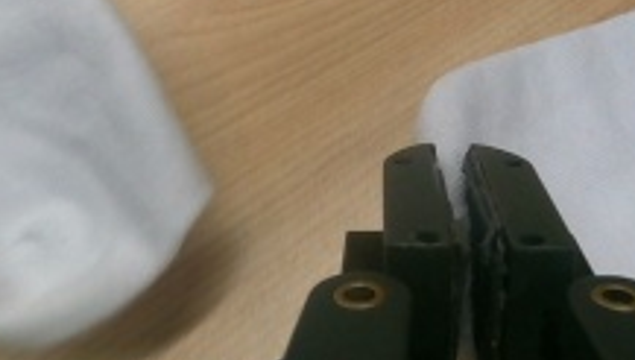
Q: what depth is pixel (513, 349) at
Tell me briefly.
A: 82 mm, roughly.
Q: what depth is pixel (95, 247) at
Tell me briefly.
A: 146 mm, roughly.
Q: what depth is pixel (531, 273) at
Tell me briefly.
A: 80 mm, roughly.
